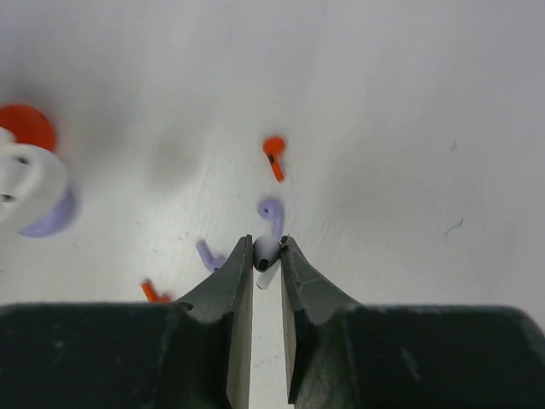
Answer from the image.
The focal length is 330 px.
the surface at (360, 166) distance from the purple earbud at (270, 210): 7.4 centimeters
further back: the orange-red earbud at (273, 153) or the white earbud at (264, 254): The orange-red earbud
camera-to-surface at (68, 250) distance: 26.3 centimeters
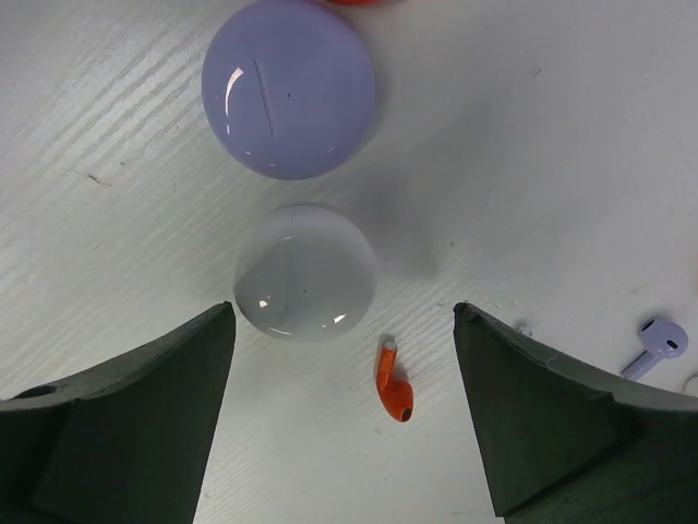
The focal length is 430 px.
the purple case at (289, 87) distance from the white case at (305, 273): 6.1 centimeters
further back: the white case at (305, 273) or the red earbud at (393, 384): The red earbud
camera-to-purple earbud at (654, 344) distance: 17.4 centimeters
